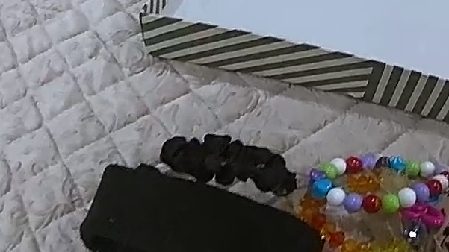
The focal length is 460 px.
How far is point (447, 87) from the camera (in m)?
0.243
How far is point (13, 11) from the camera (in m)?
0.346
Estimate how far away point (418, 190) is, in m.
0.210
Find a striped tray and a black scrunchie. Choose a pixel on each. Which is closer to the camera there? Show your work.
Striped tray: pixel (179, 39), depth ≈ 28.2 cm
Black scrunchie: pixel (225, 160), depth ≈ 23.3 cm
Depths: 23.3 < 28.2
Closer: black scrunchie
